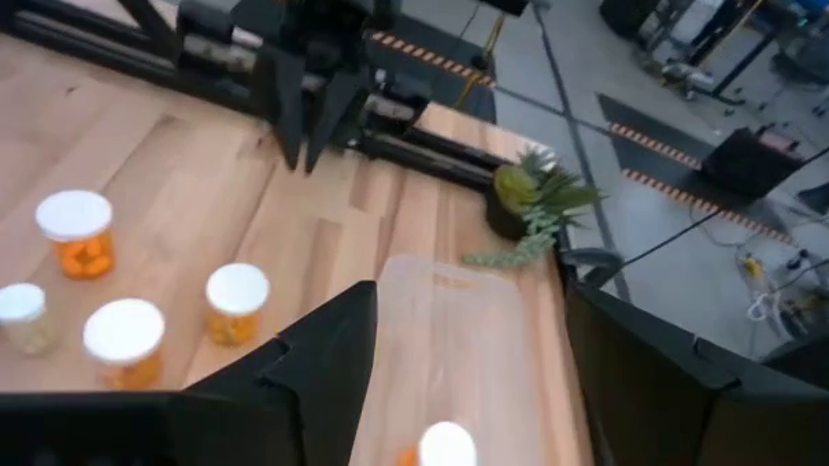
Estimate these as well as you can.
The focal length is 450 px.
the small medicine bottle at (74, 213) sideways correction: 28 centimetres to the left.
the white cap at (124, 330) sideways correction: 22 centimetres to the left.
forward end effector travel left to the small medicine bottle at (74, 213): 22 centimetres.
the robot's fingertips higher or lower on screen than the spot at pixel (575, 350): Higher.
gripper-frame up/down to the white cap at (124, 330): 12 centimetres down.
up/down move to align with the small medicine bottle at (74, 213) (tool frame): 5 centimetres down.
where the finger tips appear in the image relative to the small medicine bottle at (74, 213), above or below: Below.
